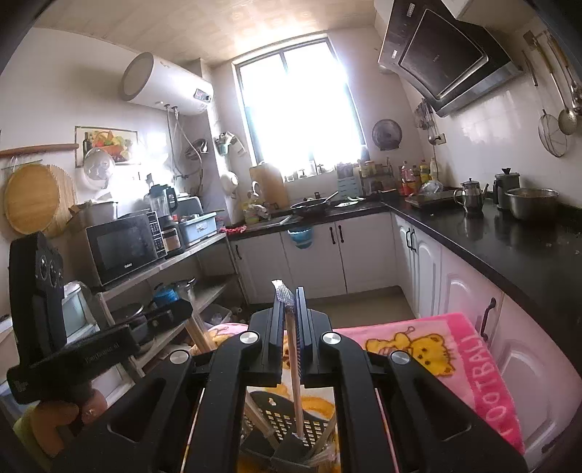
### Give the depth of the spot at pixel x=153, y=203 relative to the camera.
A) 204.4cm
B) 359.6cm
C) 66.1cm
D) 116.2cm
D

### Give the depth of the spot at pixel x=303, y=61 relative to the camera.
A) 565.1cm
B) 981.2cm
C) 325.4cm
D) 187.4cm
D

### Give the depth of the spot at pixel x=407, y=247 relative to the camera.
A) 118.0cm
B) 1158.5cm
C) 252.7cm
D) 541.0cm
A

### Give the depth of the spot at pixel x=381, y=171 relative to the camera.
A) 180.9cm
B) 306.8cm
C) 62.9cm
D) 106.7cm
A

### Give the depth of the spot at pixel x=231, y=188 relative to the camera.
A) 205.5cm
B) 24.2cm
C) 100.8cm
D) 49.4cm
A

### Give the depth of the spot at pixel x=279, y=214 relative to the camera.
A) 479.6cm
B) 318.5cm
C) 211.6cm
C

